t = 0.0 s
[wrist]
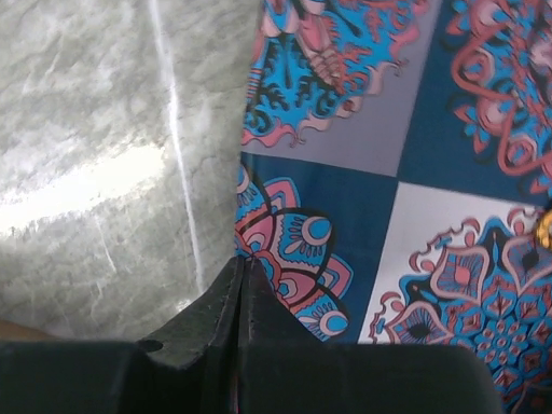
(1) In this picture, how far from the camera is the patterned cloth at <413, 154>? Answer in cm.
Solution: about 15.0 centimetres
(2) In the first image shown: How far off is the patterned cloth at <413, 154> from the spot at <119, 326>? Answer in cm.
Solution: about 12.5 centimetres
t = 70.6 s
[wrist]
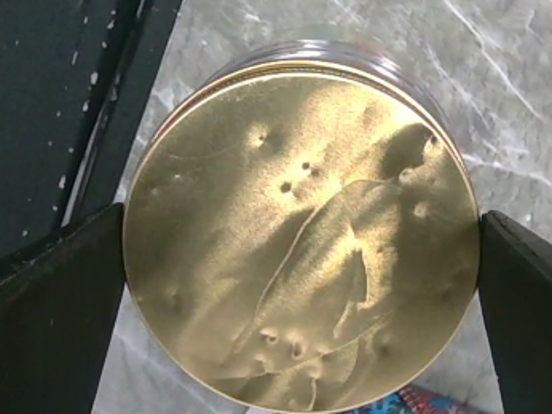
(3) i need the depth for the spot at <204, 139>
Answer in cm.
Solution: about 12.9 centimetres
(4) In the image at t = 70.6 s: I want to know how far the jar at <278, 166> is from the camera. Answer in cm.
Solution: about 13.0 centimetres
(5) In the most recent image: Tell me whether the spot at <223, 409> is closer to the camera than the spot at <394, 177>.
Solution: no
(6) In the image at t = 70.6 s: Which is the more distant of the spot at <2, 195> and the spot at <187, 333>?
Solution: the spot at <2, 195>
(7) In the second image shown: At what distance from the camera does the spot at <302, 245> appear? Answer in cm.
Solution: about 13.6 centimetres
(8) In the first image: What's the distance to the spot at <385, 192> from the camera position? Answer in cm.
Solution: about 15.3 centimetres
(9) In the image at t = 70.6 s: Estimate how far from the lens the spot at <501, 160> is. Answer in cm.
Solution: about 22.5 centimetres
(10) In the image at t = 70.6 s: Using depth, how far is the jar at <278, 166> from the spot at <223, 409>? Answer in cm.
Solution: about 17.3 centimetres
